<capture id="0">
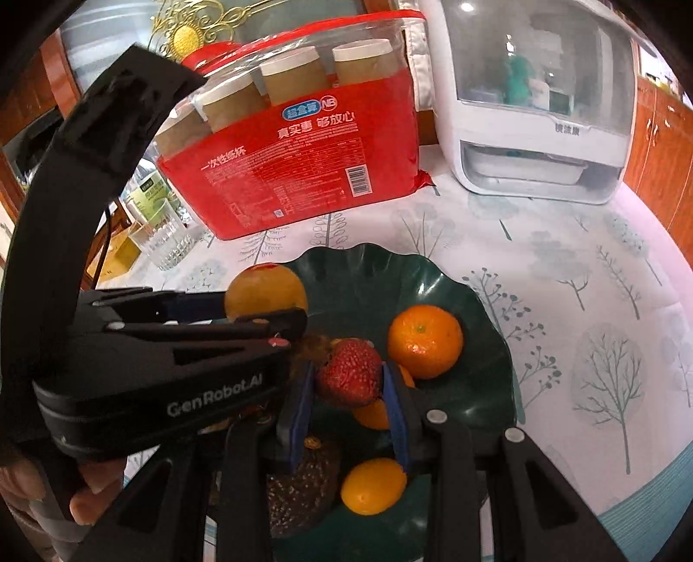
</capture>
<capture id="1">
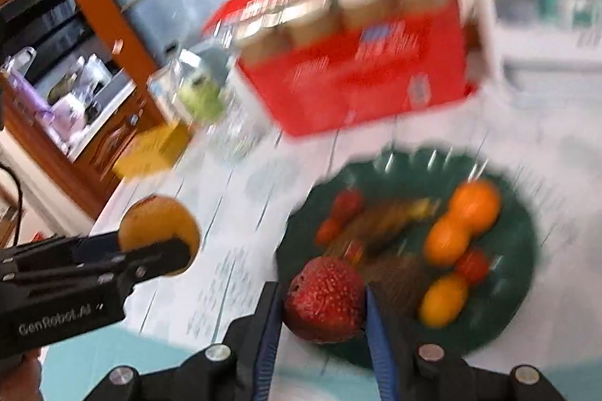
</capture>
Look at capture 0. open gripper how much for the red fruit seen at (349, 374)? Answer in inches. 1.1
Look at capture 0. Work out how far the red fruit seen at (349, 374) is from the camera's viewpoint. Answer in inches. 4.1
